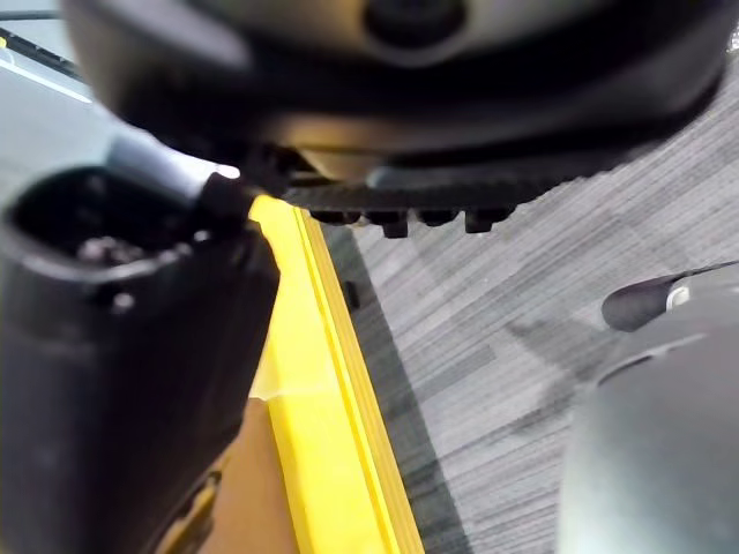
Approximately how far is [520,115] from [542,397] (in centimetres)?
65.3

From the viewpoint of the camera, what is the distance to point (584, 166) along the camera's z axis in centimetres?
6.5

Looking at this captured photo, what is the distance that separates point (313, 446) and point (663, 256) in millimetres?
617

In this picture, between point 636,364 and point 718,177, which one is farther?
point 718,177

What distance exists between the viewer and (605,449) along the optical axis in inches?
5.23

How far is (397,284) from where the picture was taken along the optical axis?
2.698ft

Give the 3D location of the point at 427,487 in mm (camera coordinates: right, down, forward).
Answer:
(96, 397, 704)

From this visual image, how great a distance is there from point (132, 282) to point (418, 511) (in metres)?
0.807

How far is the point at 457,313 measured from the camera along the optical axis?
0.723 metres

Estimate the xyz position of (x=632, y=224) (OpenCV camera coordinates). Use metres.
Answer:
(0.407, -0.100, 0.572)

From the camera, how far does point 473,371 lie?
2.245ft

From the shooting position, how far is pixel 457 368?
705 mm

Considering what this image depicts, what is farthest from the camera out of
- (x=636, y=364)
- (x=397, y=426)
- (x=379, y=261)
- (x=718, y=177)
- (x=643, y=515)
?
(x=379, y=261)

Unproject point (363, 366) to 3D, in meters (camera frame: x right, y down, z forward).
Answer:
(-0.027, 0.138, 0.606)

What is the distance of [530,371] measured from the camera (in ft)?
2.050

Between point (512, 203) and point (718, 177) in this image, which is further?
point (718, 177)

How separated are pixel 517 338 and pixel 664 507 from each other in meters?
0.571

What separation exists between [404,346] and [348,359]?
23.1 cm

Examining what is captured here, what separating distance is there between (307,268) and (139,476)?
61.2 centimetres

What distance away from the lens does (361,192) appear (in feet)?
0.216

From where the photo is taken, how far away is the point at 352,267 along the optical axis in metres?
0.913

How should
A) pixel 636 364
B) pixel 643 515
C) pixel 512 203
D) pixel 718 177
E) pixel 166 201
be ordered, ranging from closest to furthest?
pixel 166 201 < pixel 512 203 < pixel 643 515 < pixel 636 364 < pixel 718 177

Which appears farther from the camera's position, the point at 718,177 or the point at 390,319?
the point at 390,319
